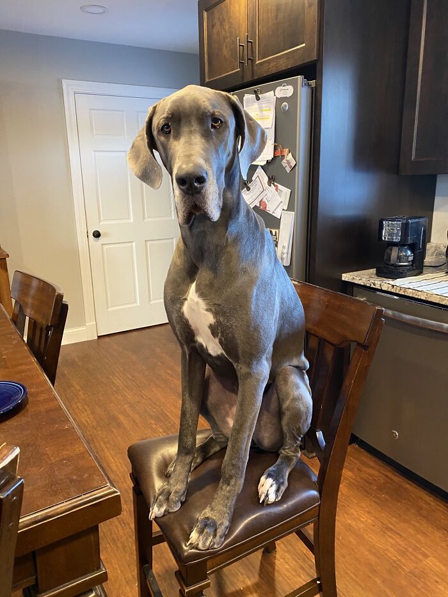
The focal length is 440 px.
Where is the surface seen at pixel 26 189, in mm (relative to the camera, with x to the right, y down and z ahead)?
(-1552, -860, 3439)

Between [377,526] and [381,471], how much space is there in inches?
13.9

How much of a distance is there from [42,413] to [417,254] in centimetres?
170

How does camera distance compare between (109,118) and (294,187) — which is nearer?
(294,187)

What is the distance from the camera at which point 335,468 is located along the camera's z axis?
1138mm

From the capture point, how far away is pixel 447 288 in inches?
69.2

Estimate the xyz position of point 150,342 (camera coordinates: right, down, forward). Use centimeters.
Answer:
(-63, 38, 378)

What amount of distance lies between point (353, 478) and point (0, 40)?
366cm

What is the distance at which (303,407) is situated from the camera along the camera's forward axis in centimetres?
111

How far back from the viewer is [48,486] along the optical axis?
2.41 feet

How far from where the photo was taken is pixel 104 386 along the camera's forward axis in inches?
117

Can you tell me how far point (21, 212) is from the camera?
3459 millimetres

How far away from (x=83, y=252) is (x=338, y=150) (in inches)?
98.7

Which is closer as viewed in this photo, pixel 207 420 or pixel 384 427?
pixel 207 420

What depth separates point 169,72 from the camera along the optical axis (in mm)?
3848

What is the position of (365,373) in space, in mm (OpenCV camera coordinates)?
(348, 185, 1079)

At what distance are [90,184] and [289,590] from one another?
3235 mm

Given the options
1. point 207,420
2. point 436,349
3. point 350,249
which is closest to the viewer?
point 207,420

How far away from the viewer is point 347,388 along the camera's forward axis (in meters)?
1.08

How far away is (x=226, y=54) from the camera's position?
2262mm

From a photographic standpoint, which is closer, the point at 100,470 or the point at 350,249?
the point at 100,470

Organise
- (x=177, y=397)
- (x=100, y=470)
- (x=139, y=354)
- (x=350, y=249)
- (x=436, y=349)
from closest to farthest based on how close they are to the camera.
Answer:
(x=100, y=470) < (x=436, y=349) < (x=350, y=249) < (x=177, y=397) < (x=139, y=354)

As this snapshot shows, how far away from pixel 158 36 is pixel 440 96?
2.37 m
